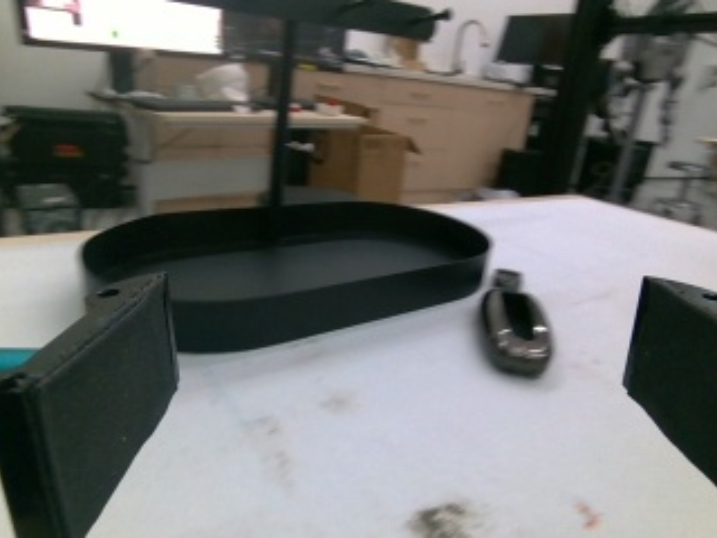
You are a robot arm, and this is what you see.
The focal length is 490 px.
How far off is the tray near (285, 270) from the key fob near (514, 326)?
~0.169 m.
Tell me how far into the scene the key fob near (514, 326) sits, measured from the camera.
~0.280 m.
More than 0.9 m between the camera and the tray near (285, 270)?
No.
When you look at this photo, can you tell me which of the two, the point at (574, 151) or the point at (511, 115), is positioned farther away from the camera that took it?
The point at (511, 115).
Checking: how far is the point at (581, 205) from my camera right now?
~0.696 m.
How far is the point at (496, 23) from where the picture was taken?
~3.498 m.
the depth at the point at (574, 337)?
~0.308 m.
depth from camera for the point at (104, 133)
~2.233 m.
